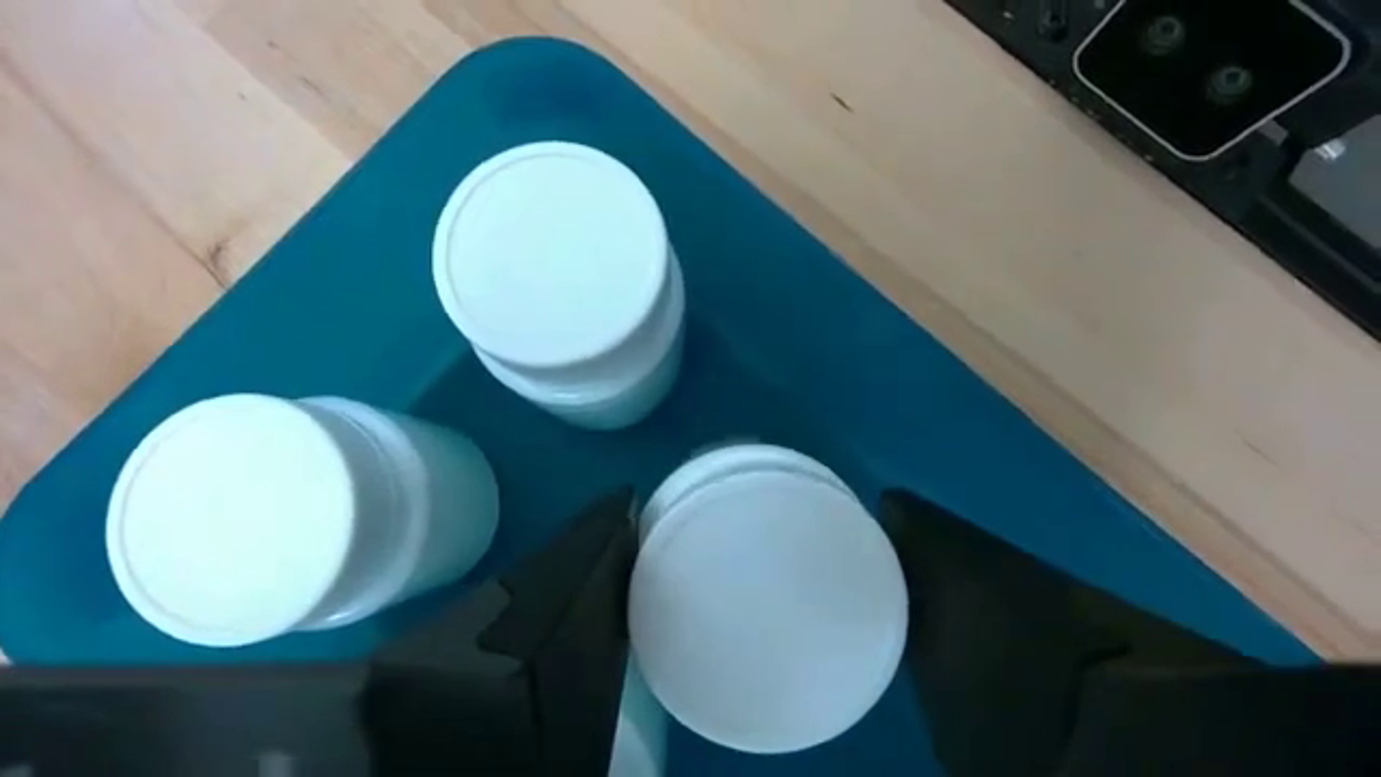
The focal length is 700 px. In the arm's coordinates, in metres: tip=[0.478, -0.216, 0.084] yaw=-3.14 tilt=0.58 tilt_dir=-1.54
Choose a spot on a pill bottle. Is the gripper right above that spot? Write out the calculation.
Pill bottle: pixel (771, 598)
Going straight down, the gripper lands at: (761, 517)
Offset right in the picture ≈ 0.000 m
Offset up in the picture ≈ -0.012 m
Picture right, in the arm's axes = (cos(yaw), sin(yaw)) = (cos(-3.14), sin(-3.14)) = (-1.000, -0.002)
Picture up, in the arm's axes = (-sin(yaw), cos(yaw)) = (0.002, -1.000)
Move = offset right * picture right + offset up * picture up = 0.000 * (-1.000, -0.002) + (-0.012) * (0.002, -1.000) = (0.000, 0.012) m
Target = tip + move = (0.478, -0.216) + (0.000, 0.012) = (0.478, -0.204) m
Length of the move = sqrt(0.000^2 + 0.012^2) = 0.012 m
Lined up (within 0.02 m)? 0.012 < 0.02, so yes
